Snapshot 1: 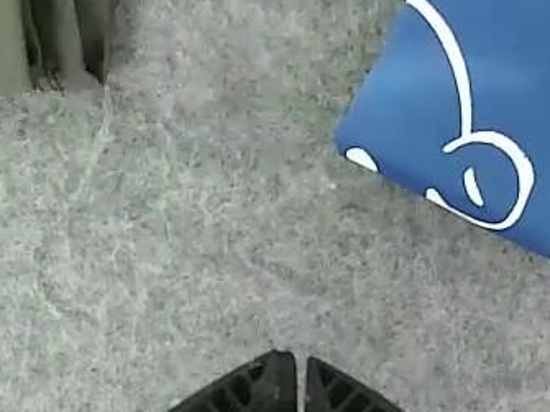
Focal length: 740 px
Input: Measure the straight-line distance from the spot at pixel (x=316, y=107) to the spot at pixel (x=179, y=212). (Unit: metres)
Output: 0.056m
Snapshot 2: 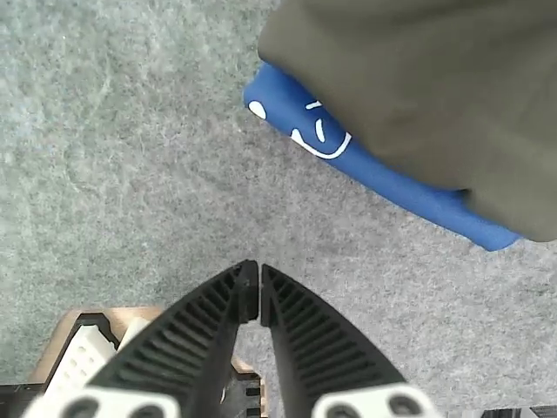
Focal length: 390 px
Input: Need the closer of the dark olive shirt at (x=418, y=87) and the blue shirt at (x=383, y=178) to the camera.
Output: the dark olive shirt
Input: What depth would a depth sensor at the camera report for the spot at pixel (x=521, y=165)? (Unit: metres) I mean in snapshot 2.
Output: 0.149m
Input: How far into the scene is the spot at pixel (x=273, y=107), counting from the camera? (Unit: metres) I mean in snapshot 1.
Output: 0.243m
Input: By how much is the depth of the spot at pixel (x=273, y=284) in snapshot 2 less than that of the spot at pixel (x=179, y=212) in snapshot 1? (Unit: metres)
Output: 0.125m
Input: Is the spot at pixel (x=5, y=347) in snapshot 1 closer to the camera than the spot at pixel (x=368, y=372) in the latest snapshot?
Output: nope
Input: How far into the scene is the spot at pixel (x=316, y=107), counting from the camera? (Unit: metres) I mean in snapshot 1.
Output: 0.243m
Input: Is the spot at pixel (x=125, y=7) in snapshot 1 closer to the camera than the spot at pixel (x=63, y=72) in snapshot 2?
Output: nope
